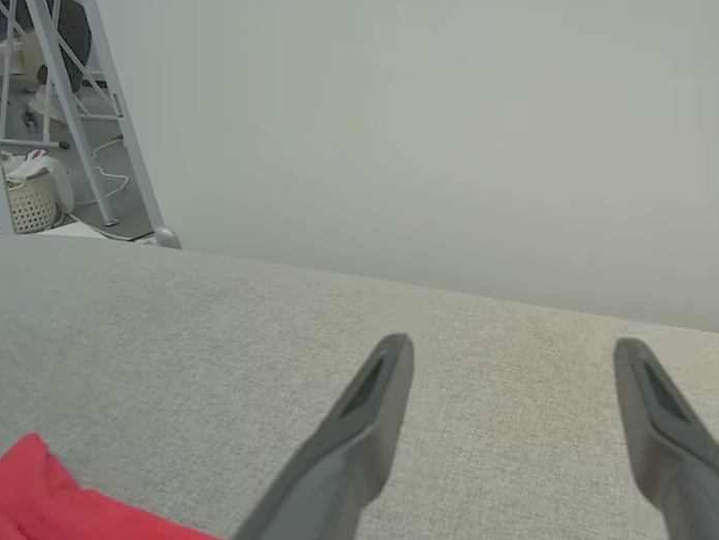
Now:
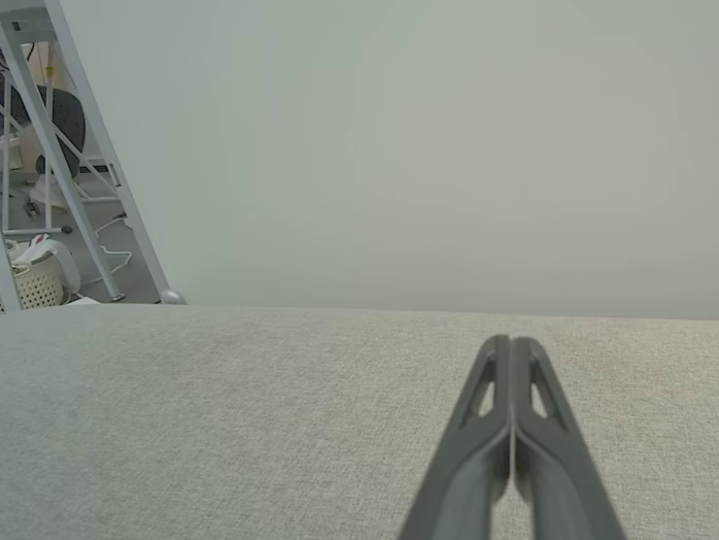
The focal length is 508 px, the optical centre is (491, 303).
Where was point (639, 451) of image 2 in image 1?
[595, 455]
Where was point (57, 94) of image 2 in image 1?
[64, 2]
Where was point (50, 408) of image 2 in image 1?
[38, 344]
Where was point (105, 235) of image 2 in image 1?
[103, 155]
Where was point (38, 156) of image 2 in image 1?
[40, 65]
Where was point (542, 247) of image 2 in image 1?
[537, 233]
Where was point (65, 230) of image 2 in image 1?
[62, 145]
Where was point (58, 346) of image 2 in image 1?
[49, 280]
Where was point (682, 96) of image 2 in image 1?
[694, 102]
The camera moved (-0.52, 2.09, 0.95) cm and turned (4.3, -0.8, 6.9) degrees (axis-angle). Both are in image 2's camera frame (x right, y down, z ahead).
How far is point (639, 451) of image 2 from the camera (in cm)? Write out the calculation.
In image 1: (595, 455)
Lens distortion: small
Corrected for the turn = (595, 455) rotated by (-4.3, 0.8, -6.9) degrees = (625, 483)
Disparity in y = 483 - 451 = 32 px
Pixels from centre = 483 - 303 = 180 px
Depth = (focal length * move down - pixels from centre * move ahead) / disparity = (508 * 2.09 - 180 * 0.95) / 32 = (1061.72 - 171) / 32 = 890.72 / 32 = 27.8 cm
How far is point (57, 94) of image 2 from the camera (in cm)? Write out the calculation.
In image 1: (64, 2)
Lens distortion: too large to triangulate
Depth ≈ 193.0 cm
